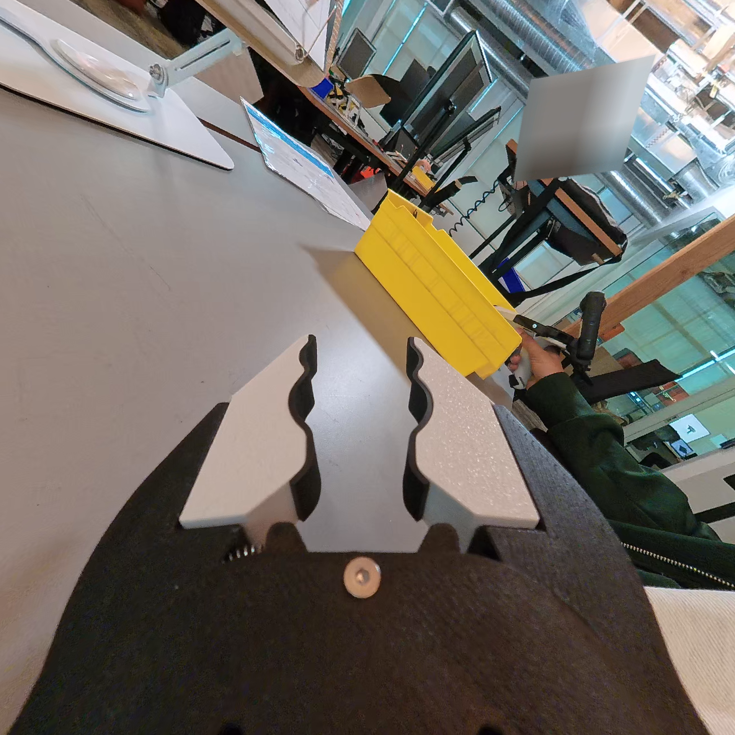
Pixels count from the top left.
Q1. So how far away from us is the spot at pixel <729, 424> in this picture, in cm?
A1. Looks like 402.8 cm.

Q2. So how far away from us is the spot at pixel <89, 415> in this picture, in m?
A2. The depth is 0.132 m.

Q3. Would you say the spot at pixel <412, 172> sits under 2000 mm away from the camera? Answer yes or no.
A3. No.

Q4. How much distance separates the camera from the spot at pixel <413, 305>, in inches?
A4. It's roughly 18.7 in from the lens.

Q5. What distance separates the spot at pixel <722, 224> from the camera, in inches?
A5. The spot at pixel <722, 224> sits about 82.4 in away.

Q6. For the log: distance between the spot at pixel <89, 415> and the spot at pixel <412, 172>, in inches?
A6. The distance is about 186.7 in.

